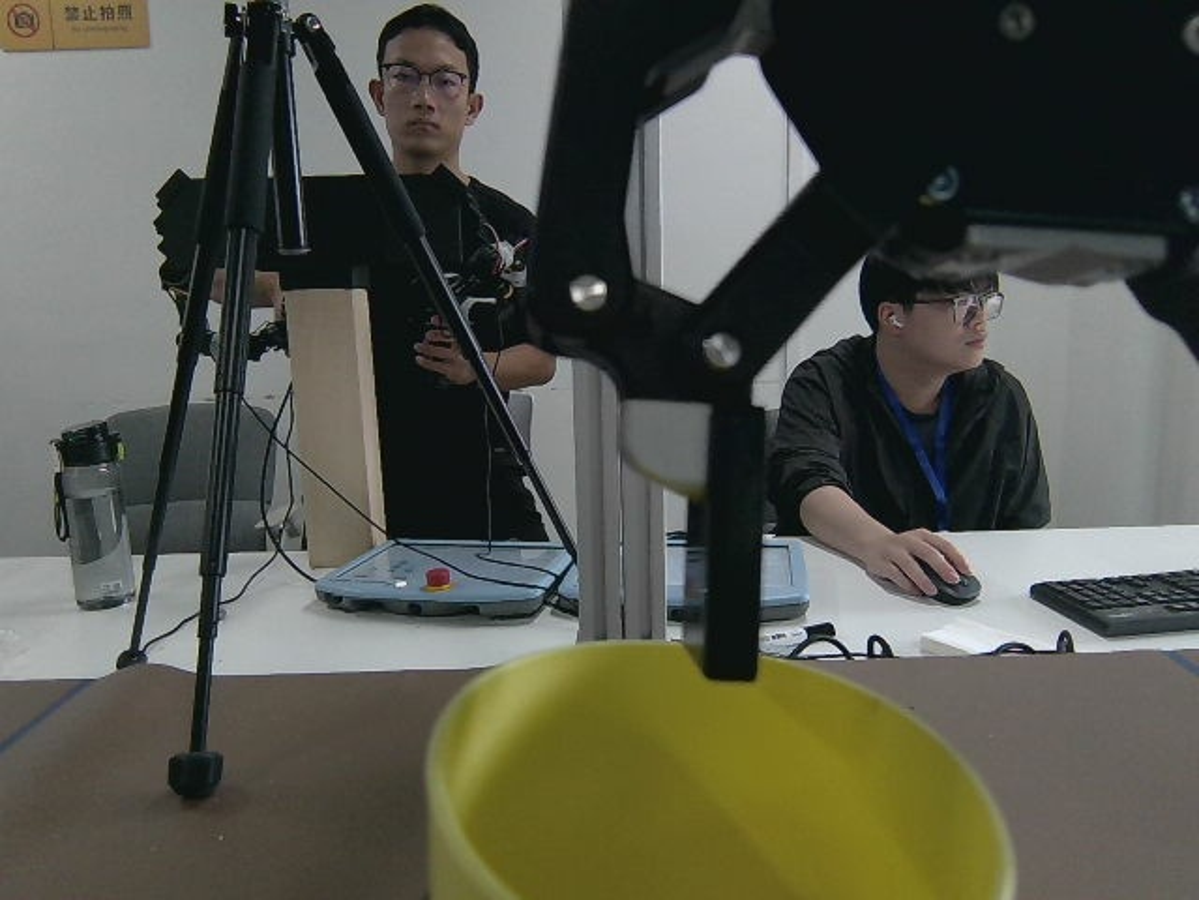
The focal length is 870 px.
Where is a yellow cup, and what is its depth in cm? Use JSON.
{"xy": [592, 769], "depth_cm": 13.8}
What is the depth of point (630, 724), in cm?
14.1
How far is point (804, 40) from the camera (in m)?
0.128
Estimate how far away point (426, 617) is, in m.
1.054
